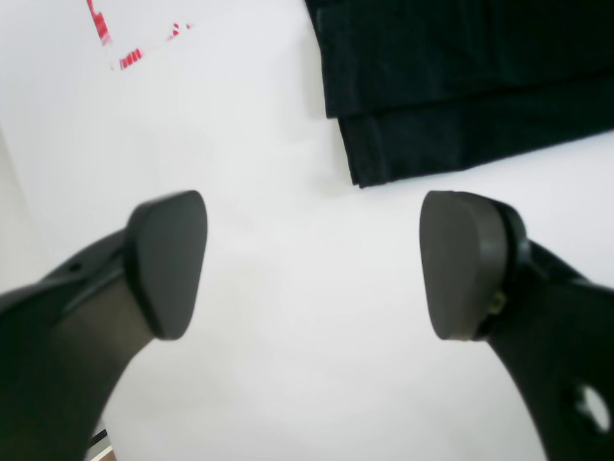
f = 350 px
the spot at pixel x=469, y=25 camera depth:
0.17 m
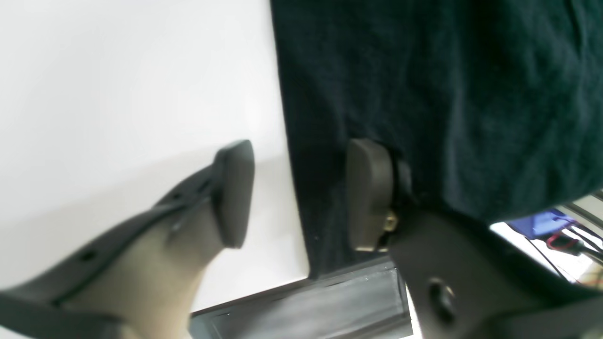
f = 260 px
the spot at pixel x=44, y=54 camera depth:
0.09 m
